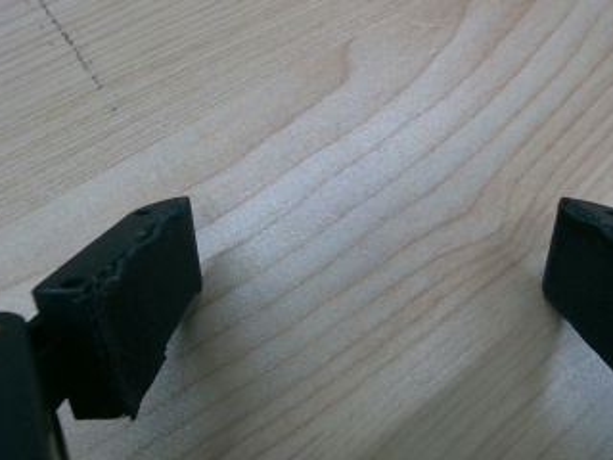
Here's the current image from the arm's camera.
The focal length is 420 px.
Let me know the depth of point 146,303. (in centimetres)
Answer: 7.6 cm
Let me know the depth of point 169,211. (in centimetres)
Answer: 8.6 cm
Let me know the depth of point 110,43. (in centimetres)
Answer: 14.1 cm
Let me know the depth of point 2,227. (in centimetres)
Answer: 11.7 cm
